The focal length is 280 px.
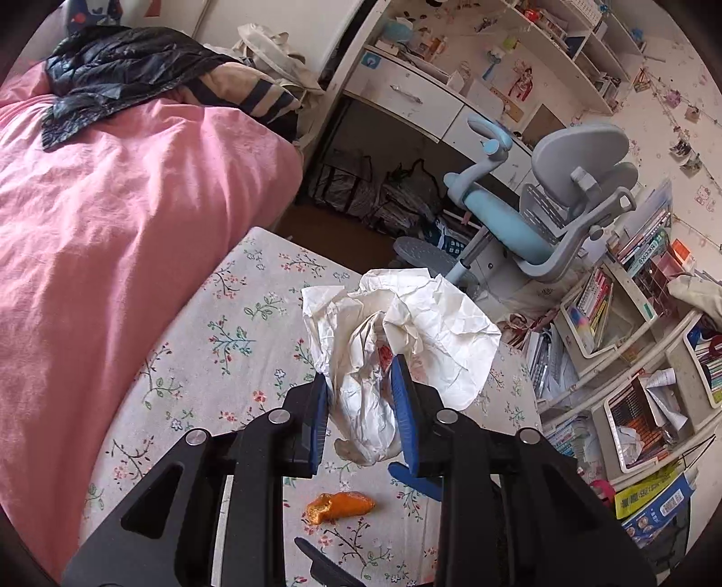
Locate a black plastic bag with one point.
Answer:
[113,68]

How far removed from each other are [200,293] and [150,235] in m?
0.077

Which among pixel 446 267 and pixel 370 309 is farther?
pixel 446 267

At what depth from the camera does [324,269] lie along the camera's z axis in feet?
1.138

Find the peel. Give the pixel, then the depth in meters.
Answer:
(341,506), 0.159 meters

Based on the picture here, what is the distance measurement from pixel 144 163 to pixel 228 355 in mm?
264

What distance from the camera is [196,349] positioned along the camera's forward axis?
0.671 feet

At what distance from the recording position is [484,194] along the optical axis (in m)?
0.682

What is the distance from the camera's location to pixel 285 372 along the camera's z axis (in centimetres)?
23.6

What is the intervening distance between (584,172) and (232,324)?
0.781 meters

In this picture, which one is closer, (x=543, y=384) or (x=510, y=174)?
(x=543, y=384)

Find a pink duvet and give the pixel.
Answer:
(113, 226)

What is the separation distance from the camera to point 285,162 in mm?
457

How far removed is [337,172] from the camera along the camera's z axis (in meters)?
1.227

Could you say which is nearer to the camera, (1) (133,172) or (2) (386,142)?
(1) (133,172)

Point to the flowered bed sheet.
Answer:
(217, 352)

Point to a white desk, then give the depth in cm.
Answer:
(429, 90), 78.8 cm

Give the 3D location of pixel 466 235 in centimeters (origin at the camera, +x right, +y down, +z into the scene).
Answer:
(58.3, -31.5, 140.9)

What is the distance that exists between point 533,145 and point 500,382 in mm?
1591

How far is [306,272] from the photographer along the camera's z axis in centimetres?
32.9

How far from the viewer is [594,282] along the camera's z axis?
2.298 ft

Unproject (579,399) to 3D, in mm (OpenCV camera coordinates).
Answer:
(740, 355, 665)
